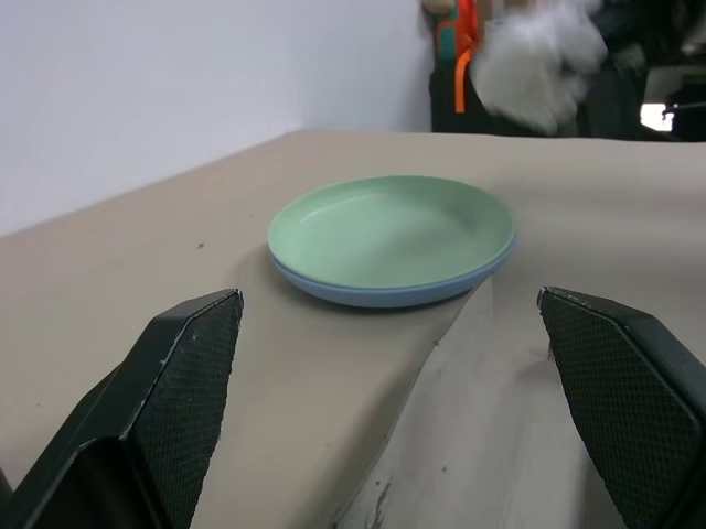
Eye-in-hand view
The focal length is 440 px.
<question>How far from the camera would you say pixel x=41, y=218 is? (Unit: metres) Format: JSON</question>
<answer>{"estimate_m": 0.537}</answer>
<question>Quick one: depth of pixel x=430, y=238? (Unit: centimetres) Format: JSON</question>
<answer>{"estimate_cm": 34.8}</answer>
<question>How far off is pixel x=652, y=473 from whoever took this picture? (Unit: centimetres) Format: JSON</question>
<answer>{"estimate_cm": 6.4}</answer>
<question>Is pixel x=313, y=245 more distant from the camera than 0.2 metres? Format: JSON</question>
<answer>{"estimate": true}</answer>
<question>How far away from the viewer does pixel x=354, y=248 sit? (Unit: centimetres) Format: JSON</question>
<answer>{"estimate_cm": 34.5}</answer>
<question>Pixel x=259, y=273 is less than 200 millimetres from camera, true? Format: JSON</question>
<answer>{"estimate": false}</answer>
